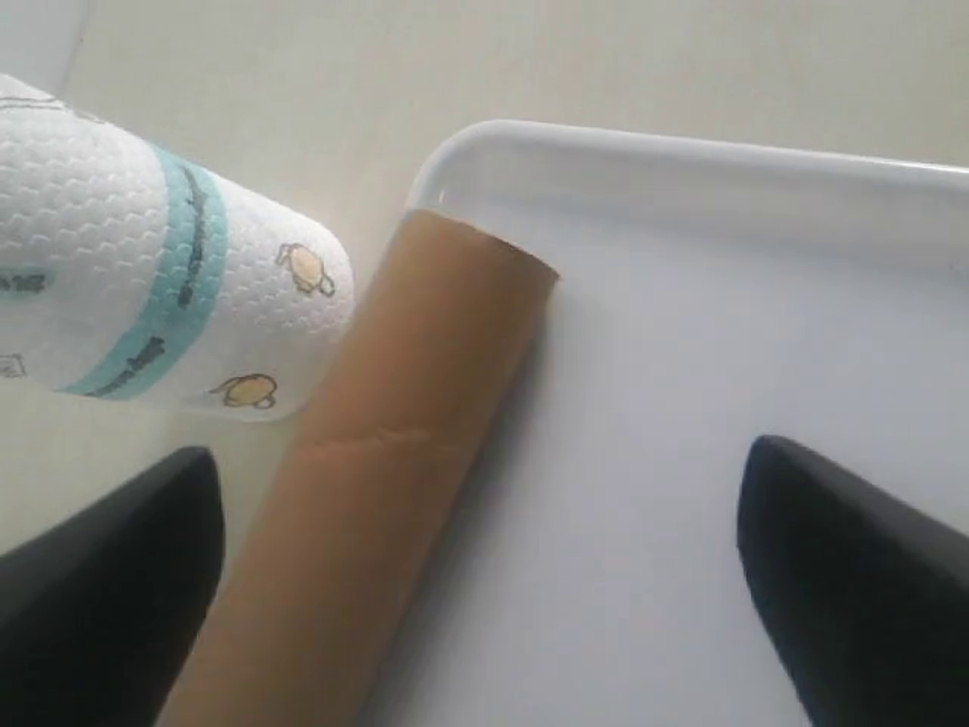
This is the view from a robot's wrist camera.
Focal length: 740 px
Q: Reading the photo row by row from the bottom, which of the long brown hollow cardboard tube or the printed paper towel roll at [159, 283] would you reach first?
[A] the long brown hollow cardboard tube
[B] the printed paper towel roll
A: [A] the long brown hollow cardboard tube
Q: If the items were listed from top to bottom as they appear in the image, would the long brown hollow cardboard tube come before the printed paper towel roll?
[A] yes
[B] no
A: [B] no
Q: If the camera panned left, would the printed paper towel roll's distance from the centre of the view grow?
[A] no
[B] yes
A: [A] no
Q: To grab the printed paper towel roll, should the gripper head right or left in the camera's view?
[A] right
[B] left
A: [B] left
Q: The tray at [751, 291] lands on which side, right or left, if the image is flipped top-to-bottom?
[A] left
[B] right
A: [B] right
